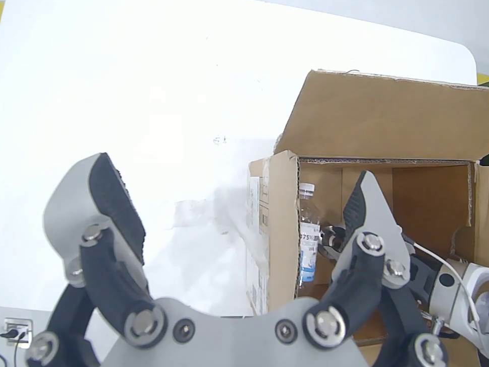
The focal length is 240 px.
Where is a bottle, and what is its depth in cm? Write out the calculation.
Pixel: (309, 217)
Edges: (309, 183), (309, 288)
Size in the image = 288 - 183 = 105 px
True size ~ 18.7 cm
Distance from the camera = focal length * true size / size in the image = 240 * 18.7 / 105 = 42.7 cm
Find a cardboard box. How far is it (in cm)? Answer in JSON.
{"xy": [421, 136], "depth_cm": 26.6}
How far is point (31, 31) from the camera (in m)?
0.395
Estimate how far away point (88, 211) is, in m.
0.085
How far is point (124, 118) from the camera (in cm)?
41.6
